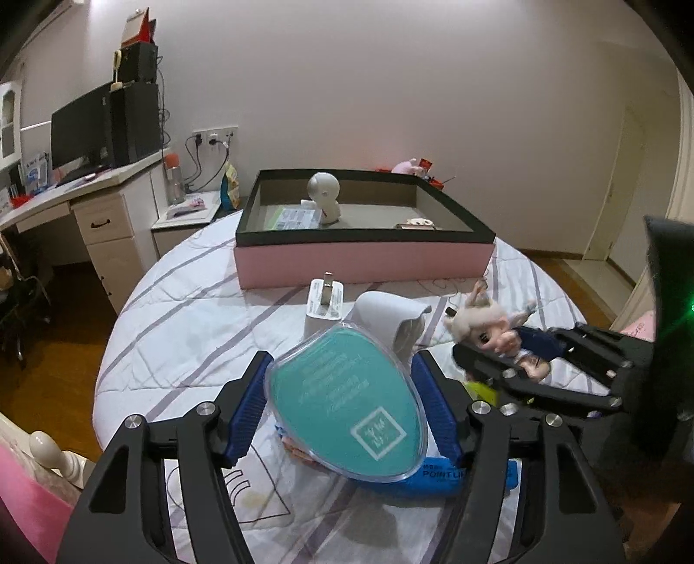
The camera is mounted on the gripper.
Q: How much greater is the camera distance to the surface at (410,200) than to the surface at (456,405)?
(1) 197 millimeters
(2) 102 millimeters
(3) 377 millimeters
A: (3)
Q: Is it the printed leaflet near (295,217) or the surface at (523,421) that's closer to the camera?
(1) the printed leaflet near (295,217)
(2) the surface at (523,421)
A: (2)
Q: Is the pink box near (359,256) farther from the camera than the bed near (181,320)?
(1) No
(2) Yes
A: (2)
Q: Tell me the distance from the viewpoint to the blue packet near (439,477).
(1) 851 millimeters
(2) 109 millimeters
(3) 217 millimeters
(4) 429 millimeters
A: (2)
